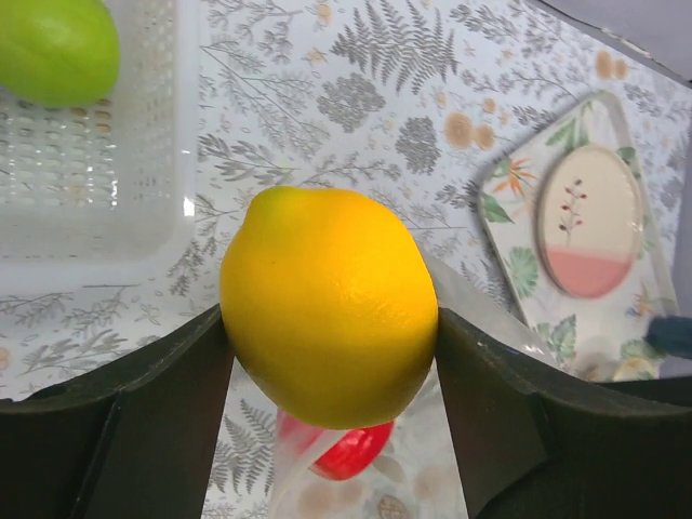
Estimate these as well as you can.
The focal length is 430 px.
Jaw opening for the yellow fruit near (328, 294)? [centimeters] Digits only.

6.7

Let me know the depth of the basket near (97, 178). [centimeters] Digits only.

32.2

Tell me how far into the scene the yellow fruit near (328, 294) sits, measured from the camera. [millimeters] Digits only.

117

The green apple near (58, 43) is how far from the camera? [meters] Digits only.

0.240

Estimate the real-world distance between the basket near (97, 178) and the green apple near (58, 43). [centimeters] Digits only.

10.5

